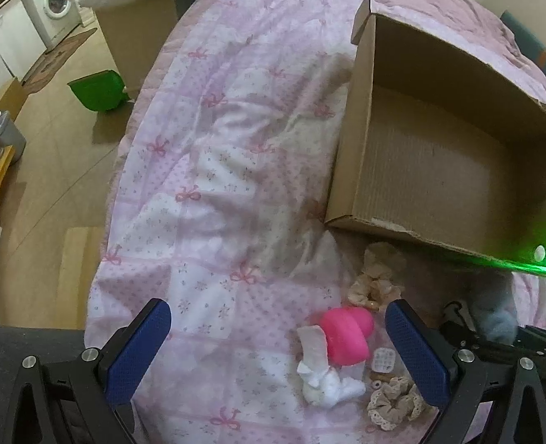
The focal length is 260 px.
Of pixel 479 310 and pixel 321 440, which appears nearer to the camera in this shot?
pixel 321 440

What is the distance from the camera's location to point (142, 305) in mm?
191

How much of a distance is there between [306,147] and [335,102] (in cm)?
8.6

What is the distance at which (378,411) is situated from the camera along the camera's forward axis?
0.483 ft

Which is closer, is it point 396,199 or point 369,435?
point 369,435

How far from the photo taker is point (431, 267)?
219 mm

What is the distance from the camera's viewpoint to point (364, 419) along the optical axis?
15.5 cm

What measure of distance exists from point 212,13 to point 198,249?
33.3 cm

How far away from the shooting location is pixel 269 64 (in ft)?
0.963

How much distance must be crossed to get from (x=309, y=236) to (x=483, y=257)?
14.9 cm

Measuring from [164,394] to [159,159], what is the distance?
0.226 m

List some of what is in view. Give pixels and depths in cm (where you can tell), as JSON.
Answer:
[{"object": "beige scrunchie", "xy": [395, 399], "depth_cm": 15.5}, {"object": "washing machine", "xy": [56, 1]}, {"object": "pink heart-shaped cushion", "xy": [345, 335], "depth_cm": 16.2}, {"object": "green bin", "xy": [99, 90], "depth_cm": 74.6}, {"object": "open cardboard box", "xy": [364, 121], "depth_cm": 14.9}, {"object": "pink quilt", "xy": [215, 175], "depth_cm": 23.4}]

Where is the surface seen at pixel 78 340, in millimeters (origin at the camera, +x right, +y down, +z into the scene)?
(-190, 114, 174)

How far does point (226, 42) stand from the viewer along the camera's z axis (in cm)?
27.0

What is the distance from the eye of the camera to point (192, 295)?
0.633 feet

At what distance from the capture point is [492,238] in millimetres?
226

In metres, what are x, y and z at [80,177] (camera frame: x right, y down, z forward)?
(-0.767, -0.179, 0.795)

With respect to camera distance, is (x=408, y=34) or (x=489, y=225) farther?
(x=489, y=225)
